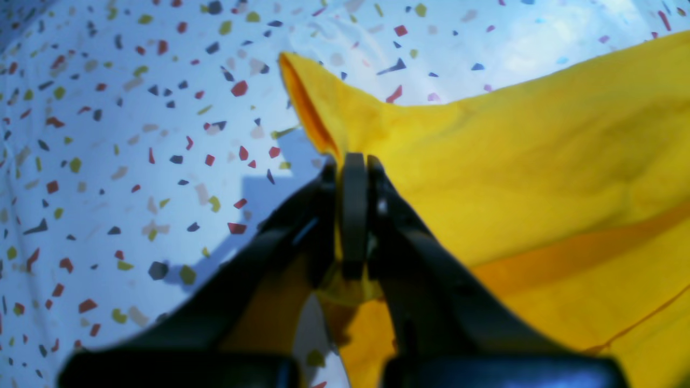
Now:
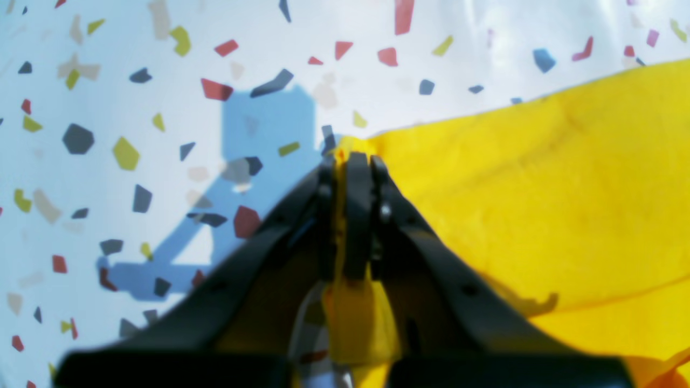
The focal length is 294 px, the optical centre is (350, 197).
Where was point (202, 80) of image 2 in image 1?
[229, 223]
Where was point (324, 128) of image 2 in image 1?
hidden
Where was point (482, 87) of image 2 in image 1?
hidden
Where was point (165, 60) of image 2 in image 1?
[206, 215]
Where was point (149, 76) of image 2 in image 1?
[197, 226]
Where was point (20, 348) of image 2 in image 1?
out of view
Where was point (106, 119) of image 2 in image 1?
[173, 255]
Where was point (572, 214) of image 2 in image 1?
hidden
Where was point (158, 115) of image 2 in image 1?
[204, 247]
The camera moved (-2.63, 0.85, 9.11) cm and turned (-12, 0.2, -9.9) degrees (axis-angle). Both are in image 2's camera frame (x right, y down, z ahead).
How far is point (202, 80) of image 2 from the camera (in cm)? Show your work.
In image 1: (229, 223)
Lens distortion: small
With the camera's turn undone = (229, 223) rotated by (12, -0.2, 9.9) degrees = (229, 140)
Disparity in y = 140 − 80 = 60 px
Pixels from centre = 140 − 197 = -57 px
Depth = (focal length × move down − pixels from centre × move ahead) / disparity = (294 × 0.85 − (-57) × 9.11) / 60 = (249.9 − (-519.27)) / 60 = 769.17 / 60 = 12.8 cm
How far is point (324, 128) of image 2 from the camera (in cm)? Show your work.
In image 1: hidden, so can't triangulate
Estimated depth ≈ 12.4 cm
